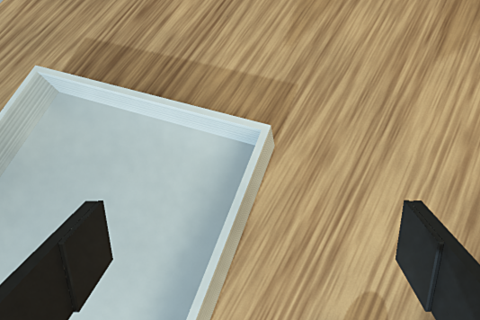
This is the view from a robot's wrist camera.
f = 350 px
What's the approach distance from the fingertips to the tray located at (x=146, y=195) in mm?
Roughly 112 millimeters.

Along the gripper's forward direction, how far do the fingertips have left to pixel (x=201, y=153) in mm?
Roughly 130 millimeters.

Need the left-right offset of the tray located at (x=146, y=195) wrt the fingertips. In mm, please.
Left by 77 millimeters.

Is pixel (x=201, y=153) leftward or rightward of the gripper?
Left.

